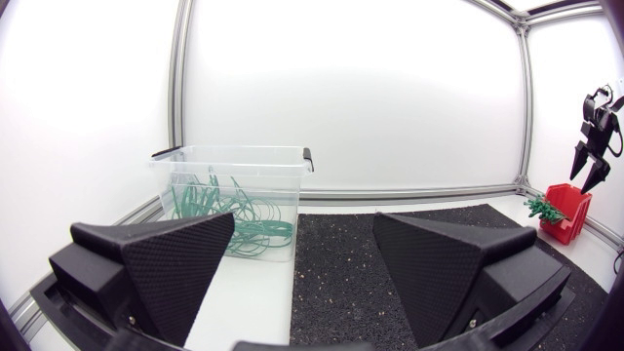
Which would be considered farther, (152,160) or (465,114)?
(465,114)

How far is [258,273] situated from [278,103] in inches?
17.37

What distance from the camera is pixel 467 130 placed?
1.993 feet

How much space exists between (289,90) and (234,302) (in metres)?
0.523

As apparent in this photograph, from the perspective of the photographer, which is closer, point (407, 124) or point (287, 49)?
point (287, 49)

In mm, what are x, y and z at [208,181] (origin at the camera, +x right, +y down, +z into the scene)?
(-142, 34, 310)

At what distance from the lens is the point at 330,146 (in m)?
0.624

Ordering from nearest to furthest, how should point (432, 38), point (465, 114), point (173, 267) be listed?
point (173, 267), point (432, 38), point (465, 114)

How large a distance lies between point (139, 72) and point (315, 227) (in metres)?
0.554

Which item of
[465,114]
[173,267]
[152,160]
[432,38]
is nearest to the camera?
[173,267]

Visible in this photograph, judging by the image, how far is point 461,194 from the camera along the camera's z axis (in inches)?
23.88

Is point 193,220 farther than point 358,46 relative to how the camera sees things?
No

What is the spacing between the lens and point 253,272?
0.317 meters

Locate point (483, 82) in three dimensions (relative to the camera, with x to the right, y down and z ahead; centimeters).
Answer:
(65.7, -27.9, 57.0)

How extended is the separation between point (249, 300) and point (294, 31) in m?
0.637

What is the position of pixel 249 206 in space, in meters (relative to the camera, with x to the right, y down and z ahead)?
(-0.080, 0.071, 0.320)

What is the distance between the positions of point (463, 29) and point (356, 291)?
2.830 ft

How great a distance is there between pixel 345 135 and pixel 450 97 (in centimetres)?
38.8

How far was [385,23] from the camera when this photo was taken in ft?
1.790

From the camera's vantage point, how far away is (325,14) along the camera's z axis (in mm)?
544

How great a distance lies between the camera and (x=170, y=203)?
32.8 centimetres

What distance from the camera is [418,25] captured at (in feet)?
1.777

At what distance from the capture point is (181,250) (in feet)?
0.221
